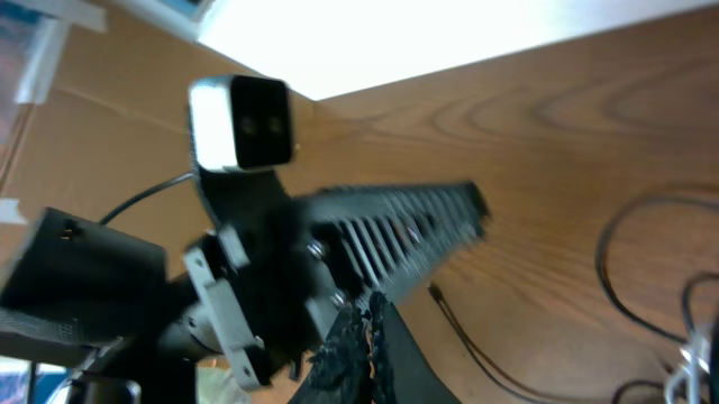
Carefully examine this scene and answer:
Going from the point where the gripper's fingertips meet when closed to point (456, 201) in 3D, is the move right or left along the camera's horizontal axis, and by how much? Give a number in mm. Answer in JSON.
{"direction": "right", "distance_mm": 36}

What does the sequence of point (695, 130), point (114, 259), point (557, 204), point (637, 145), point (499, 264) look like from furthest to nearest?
1. point (499, 264)
2. point (557, 204)
3. point (637, 145)
4. point (695, 130)
5. point (114, 259)

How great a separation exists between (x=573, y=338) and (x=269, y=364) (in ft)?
1.21

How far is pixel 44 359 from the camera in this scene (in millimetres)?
176

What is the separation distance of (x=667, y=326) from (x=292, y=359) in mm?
358

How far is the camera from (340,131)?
911 millimetres

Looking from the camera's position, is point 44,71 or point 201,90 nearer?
point 201,90

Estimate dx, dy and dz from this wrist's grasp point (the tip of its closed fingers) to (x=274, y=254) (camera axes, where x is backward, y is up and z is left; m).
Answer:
(-0.054, 0.013, 0.033)

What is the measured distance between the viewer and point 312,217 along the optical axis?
0.14 metres

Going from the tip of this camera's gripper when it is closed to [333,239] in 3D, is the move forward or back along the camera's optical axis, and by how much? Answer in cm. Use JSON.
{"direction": "forward", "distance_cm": 5.4}

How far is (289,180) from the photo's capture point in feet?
3.54

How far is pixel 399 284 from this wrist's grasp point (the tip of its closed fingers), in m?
0.05

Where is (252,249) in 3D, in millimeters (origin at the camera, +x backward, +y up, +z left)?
(-140, -19, 40)

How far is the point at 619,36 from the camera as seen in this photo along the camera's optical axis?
43.4 cm

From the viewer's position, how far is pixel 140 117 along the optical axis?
861 millimetres

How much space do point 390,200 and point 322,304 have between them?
0.166 ft

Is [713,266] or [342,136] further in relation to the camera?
[342,136]

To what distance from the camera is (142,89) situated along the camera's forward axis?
855 millimetres

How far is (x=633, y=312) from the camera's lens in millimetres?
348

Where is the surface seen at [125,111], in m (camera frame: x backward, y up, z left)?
(-0.843, 0.207, 0.538)

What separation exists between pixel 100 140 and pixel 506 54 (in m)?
0.86

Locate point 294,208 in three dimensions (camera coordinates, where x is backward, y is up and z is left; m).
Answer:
(-0.148, -0.003, 0.025)

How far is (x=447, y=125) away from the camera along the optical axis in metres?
0.62

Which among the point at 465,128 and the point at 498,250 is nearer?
the point at 498,250

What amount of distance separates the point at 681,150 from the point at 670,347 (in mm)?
187

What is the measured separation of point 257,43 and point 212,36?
0.443 ft

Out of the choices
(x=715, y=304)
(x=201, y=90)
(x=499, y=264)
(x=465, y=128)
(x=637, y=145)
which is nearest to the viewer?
(x=201, y=90)
